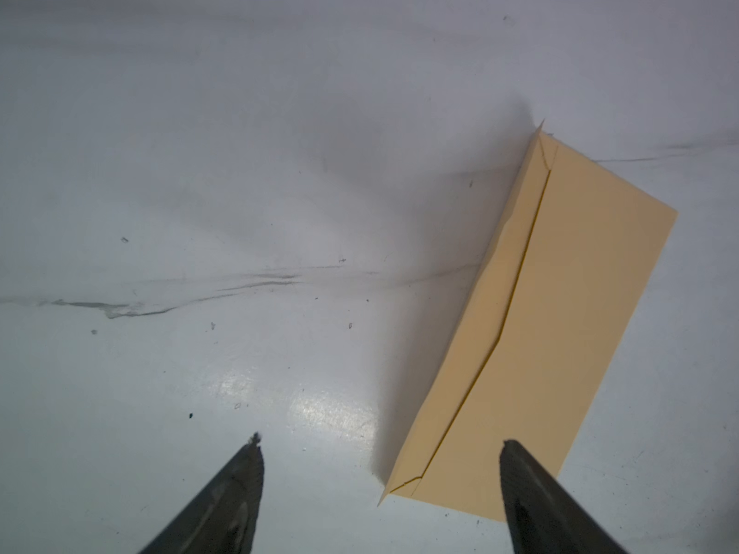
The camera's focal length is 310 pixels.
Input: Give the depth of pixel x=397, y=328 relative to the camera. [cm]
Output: The range from the camera to pixel x=397, y=328 is 18.5 cm.
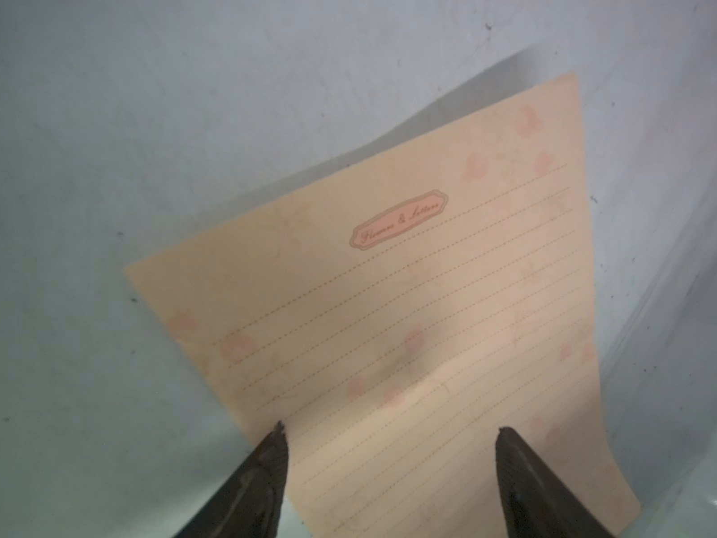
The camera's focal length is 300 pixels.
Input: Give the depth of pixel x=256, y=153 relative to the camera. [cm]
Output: The range from the camera to pixel x=256, y=153 is 7.9 cm.
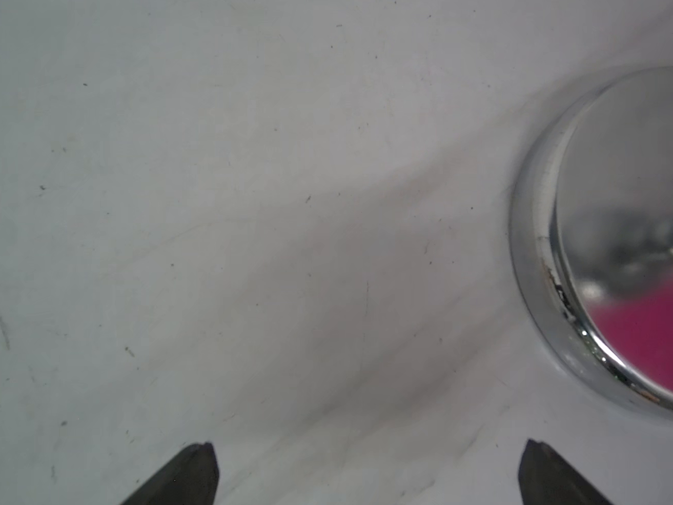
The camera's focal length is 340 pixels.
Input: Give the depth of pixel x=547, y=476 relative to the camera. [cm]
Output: The range from the camera to pixel x=547, y=476 is 7.8 cm.
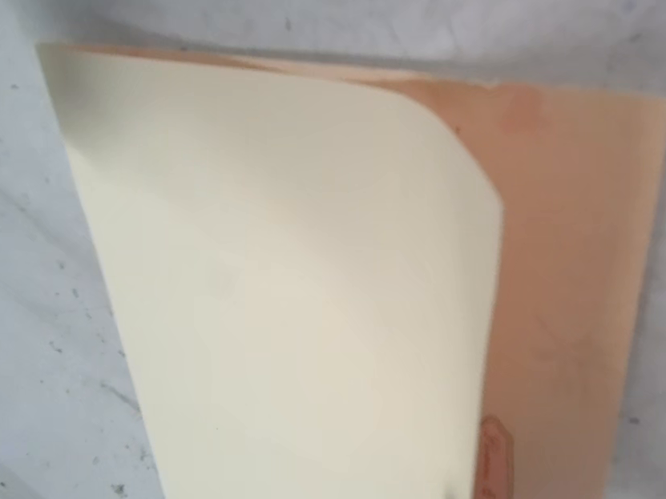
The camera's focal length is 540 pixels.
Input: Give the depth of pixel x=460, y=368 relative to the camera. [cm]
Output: The range from the camera to pixel x=460, y=368 is 8.7 cm.
